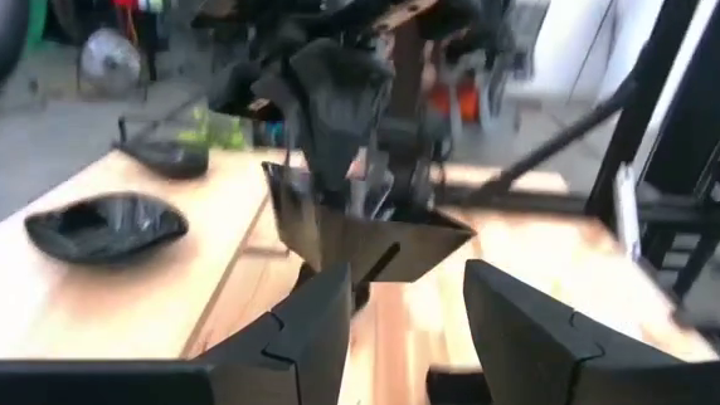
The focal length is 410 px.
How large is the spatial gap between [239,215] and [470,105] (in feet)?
6.681

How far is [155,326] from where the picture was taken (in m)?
0.254

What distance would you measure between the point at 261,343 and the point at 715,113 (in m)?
2.976

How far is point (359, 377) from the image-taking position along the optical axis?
0.401m

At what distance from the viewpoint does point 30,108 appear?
3318mm

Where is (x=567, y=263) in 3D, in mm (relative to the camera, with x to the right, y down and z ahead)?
(307, 91, 591)

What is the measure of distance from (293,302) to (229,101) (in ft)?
0.767

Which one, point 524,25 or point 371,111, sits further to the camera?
point 524,25

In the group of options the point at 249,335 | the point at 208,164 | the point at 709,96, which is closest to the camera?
the point at 249,335

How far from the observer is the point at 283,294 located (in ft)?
1.642

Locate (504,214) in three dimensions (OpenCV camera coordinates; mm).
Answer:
(254, 21, 709)

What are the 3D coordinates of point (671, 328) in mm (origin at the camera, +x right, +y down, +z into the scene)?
(384, 156, 482)

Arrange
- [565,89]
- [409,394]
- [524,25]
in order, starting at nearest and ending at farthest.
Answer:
[409,394]
[524,25]
[565,89]

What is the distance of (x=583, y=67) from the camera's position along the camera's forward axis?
158.47 inches

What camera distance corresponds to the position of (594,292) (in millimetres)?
535

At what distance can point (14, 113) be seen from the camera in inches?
125.40

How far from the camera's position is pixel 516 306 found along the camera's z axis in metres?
0.076

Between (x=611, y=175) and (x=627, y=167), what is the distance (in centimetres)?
2.7

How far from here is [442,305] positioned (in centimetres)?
50.0

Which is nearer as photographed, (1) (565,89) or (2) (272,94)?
(2) (272,94)

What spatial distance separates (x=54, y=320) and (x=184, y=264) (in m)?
0.083

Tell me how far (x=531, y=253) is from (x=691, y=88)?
2592 millimetres
